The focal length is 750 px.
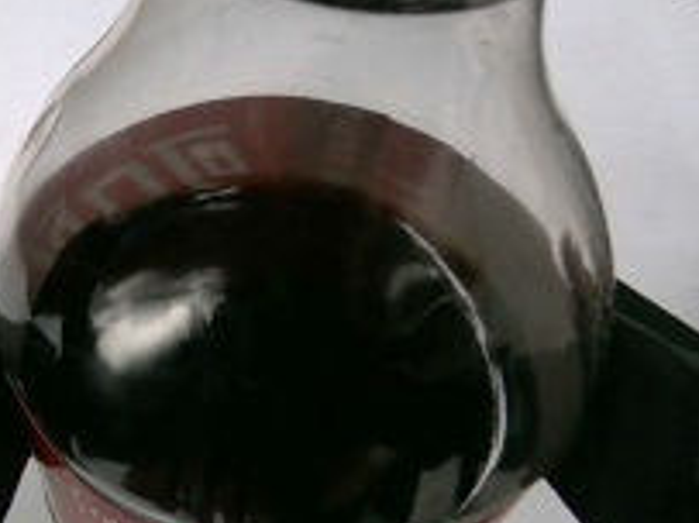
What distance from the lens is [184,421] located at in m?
0.066

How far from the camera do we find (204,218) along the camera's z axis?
0.065 meters

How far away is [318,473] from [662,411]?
0.040 metres

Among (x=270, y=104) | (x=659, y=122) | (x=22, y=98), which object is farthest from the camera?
(x=659, y=122)

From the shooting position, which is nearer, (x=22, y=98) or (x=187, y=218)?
(x=187, y=218)

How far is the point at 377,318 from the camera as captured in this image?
2.62 inches

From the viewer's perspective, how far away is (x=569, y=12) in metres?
0.418

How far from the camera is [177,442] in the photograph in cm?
6.6

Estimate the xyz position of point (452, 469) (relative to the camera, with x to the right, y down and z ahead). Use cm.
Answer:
(0.9, 2.0, 7.2)

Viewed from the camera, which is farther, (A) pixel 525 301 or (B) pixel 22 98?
(B) pixel 22 98

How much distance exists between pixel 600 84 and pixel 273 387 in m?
0.346

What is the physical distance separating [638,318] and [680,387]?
0.011 meters

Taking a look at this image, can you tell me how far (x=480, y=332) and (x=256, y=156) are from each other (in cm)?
2.6

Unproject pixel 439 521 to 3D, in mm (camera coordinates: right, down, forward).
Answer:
(8, 25, 73)

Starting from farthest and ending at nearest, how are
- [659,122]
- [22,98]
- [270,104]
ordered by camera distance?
[659,122] > [22,98] > [270,104]

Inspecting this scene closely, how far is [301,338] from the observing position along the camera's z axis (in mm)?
65

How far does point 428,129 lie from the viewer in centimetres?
6.5

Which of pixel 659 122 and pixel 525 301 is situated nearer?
pixel 525 301

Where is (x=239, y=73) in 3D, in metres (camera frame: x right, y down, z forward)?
(-0.009, -0.015, 0.061)

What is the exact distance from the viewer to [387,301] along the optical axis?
6.7 centimetres

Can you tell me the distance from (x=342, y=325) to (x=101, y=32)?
315mm

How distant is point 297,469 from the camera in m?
0.067
